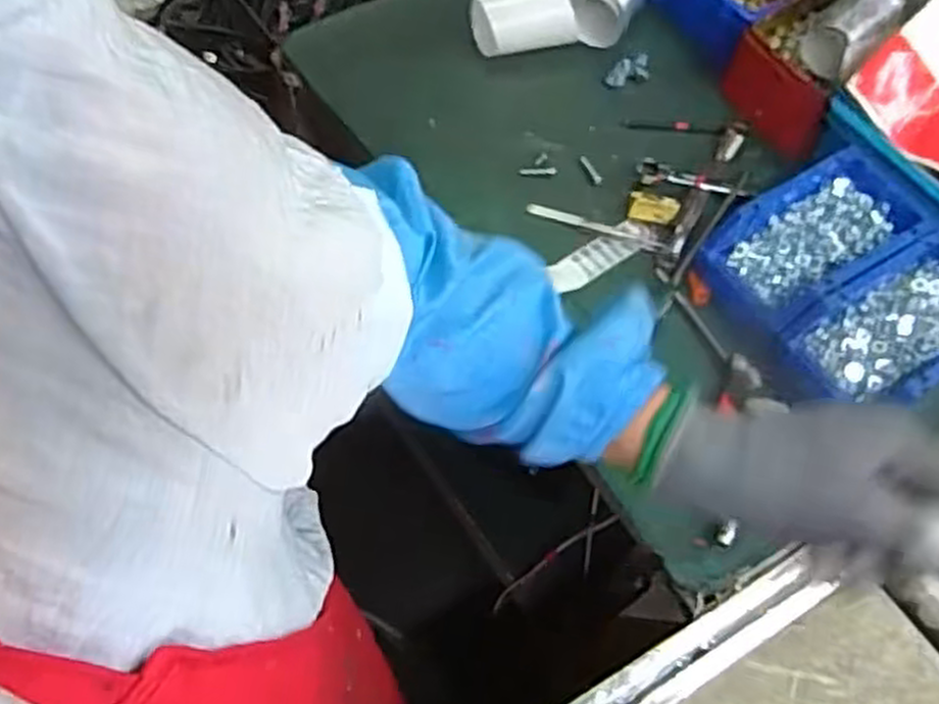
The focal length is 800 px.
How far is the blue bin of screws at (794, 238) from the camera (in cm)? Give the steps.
Edges: (711, 305), (893, 176)
Actual size ≈ 19.4 cm
Size in pixels = sqrt((893 - 711)^2 + (305 - 176)^2) = 223 px
Depth = focal length * actual size / size in pixels = 800 * 19.4 / 223 = 69.6 cm
